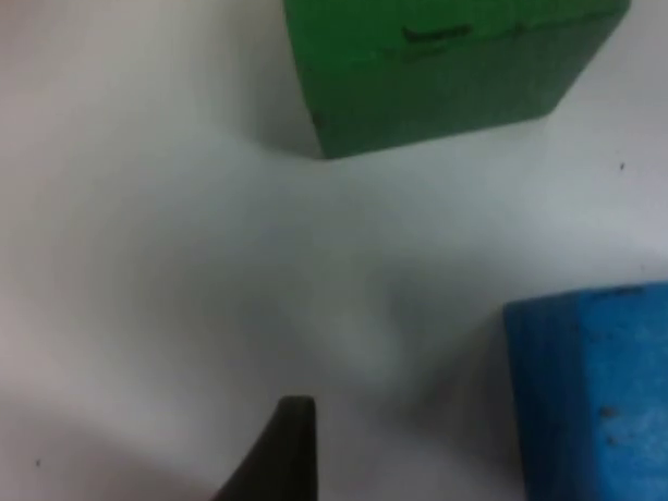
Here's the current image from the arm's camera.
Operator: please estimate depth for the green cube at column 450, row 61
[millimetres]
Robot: Around 107 mm.
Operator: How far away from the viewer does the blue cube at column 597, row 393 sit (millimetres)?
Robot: Close to 88 mm.
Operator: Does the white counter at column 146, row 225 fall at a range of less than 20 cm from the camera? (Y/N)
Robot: Y
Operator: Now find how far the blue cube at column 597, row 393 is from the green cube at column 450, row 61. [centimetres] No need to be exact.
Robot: About 6 cm apart.
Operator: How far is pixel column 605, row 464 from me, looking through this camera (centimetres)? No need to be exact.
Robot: The depth is 9 cm.
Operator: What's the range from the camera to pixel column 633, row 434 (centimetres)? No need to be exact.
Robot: Pixel column 633, row 434 sits about 9 cm away.
